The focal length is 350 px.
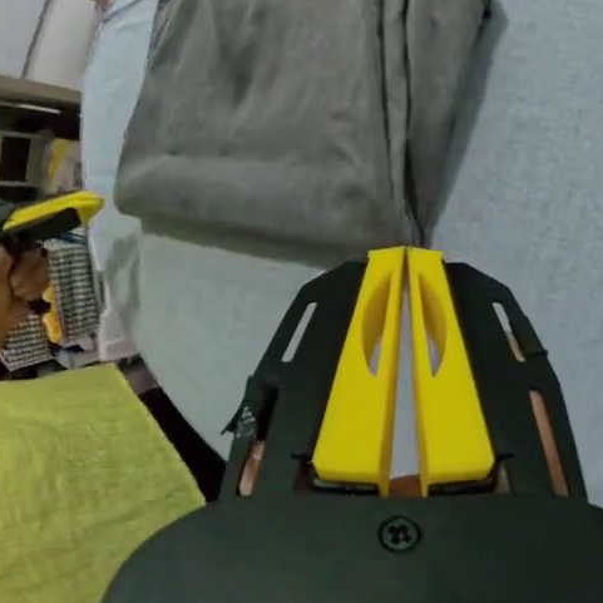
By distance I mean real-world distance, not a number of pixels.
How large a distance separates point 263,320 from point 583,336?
35.3 centimetres

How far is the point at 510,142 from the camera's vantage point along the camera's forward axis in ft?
0.808

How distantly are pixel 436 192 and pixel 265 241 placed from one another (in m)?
0.209

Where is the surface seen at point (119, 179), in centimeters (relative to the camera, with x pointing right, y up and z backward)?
(-30.2, 18.0, -51.6)

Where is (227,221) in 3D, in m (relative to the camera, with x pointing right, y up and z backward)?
(-0.096, 0.098, -0.437)

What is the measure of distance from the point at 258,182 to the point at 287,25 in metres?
0.196

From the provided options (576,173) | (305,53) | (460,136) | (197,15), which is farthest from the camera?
(197,15)

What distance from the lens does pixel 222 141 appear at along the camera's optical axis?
0.422 metres

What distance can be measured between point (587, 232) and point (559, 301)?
68 mm

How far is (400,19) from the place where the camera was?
0.817ft

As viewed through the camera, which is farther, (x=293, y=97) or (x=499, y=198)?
(x=293, y=97)

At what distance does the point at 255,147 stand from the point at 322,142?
0.324 feet

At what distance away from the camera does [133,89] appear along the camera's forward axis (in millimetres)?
561

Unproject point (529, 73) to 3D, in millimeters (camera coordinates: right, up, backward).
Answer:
(194, 209, -221)

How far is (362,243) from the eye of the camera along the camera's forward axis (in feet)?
1.034

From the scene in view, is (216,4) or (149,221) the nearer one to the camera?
(216,4)

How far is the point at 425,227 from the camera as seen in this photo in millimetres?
306

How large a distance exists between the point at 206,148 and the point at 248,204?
112 millimetres

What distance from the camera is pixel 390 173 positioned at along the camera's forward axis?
0.276 metres

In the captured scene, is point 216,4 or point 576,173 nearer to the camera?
point 576,173

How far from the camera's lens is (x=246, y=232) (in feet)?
1.401

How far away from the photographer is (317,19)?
0.315 meters

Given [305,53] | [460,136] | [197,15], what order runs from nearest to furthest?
[460,136] < [305,53] < [197,15]
